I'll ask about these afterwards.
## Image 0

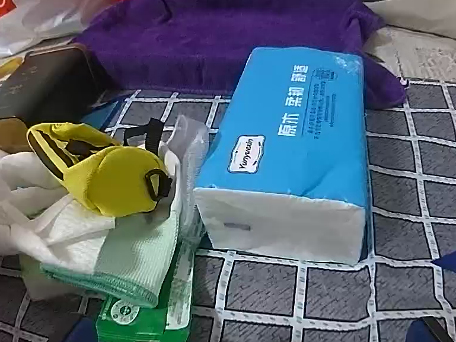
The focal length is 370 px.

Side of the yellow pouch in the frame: left.
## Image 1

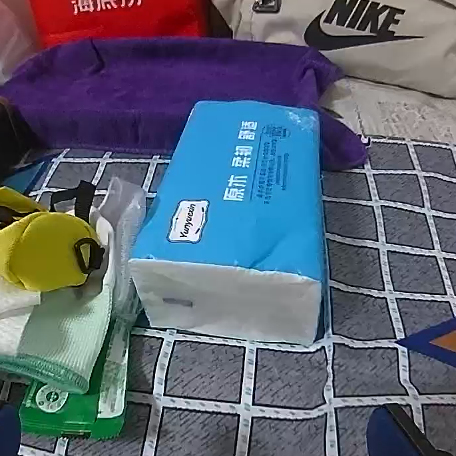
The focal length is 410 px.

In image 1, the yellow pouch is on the left.
